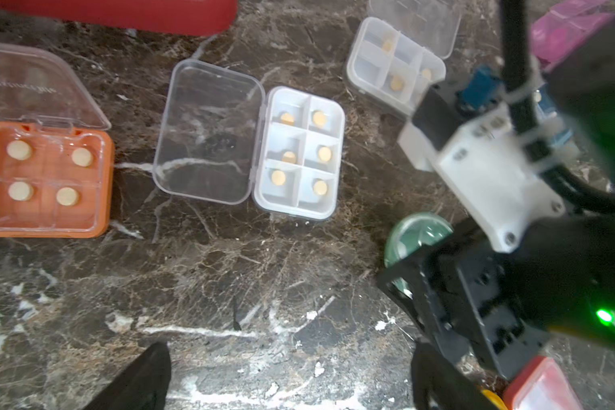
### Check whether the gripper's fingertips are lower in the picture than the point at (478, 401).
no

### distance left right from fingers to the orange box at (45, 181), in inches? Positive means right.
-6.1

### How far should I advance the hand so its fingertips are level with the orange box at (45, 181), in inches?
3.8

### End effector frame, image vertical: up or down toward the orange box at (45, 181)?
up

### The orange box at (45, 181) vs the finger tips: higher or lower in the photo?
higher

